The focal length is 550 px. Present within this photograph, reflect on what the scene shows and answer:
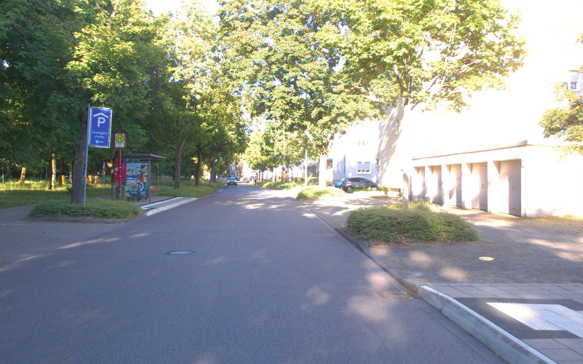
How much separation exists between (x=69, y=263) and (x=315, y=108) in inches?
1039

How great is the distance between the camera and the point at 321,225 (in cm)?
1894

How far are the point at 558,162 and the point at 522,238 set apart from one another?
21.4 feet

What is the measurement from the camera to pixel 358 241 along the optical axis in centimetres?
1331

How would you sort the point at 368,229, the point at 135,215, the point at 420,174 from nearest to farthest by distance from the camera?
the point at 368,229 → the point at 135,215 → the point at 420,174

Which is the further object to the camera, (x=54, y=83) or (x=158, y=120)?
(x=158, y=120)

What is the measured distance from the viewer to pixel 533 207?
18.4 meters

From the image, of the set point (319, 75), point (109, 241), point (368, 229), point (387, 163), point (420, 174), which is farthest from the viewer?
point (387, 163)

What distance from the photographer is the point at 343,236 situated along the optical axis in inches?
602

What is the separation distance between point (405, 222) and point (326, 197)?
23449 millimetres

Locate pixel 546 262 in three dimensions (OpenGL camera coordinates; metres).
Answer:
(4.61, -1.39, -9.99)

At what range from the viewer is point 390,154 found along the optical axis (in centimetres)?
4656

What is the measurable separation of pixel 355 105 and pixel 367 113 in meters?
0.91

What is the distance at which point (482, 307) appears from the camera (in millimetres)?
6523

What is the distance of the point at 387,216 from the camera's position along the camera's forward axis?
13.5 meters

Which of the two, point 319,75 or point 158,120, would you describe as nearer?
point 319,75

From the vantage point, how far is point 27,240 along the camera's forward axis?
45.9 ft

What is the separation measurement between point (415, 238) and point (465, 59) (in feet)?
16.4

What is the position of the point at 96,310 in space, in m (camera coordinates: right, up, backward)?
(-2.46, -1.54, -6.92)

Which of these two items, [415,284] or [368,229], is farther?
[368,229]

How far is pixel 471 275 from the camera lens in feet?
30.1

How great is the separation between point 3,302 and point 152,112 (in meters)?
34.2

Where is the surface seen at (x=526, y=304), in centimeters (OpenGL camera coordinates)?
(287, -143, -673)
